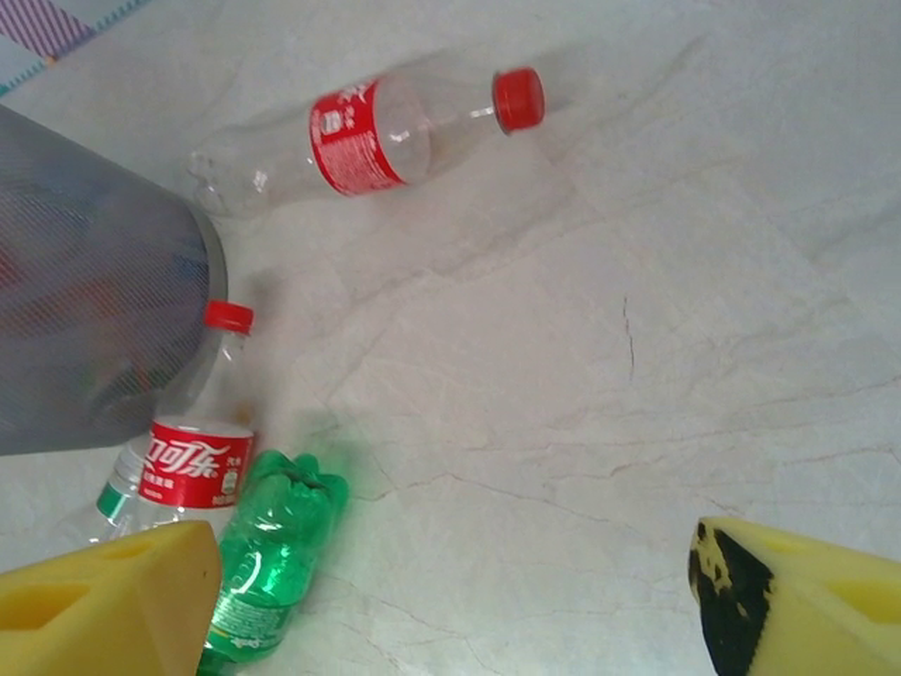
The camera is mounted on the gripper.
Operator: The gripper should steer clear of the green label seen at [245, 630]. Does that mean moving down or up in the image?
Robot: Up.
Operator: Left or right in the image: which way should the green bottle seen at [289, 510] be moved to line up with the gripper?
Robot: Right.
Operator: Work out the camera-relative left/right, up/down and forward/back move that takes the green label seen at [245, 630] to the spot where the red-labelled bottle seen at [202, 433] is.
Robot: Left: 4.0 cm, up: 10.1 cm and forward: 3.8 cm.
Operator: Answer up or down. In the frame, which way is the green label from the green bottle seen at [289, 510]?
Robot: Down.
